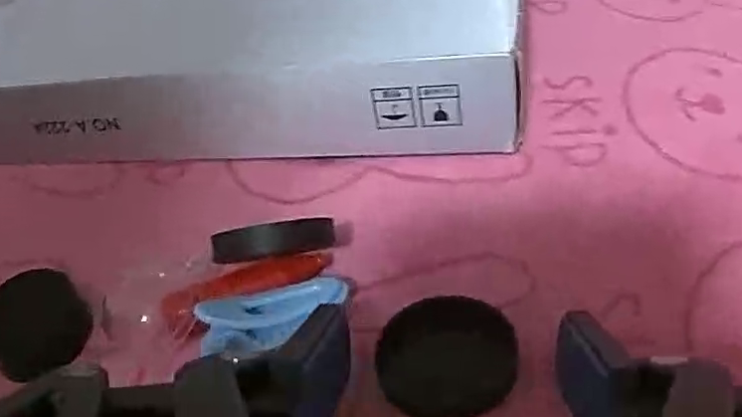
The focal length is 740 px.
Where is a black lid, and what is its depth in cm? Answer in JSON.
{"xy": [448, 372], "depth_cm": 16.1}
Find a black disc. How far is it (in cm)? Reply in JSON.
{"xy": [273, 240], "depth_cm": 18.6}
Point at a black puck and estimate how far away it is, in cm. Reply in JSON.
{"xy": [35, 323], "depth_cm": 17.3}
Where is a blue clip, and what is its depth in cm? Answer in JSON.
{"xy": [267, 318], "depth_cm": 17.2}
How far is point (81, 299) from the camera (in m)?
0.186
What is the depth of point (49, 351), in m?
0.169
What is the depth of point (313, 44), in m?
0.300
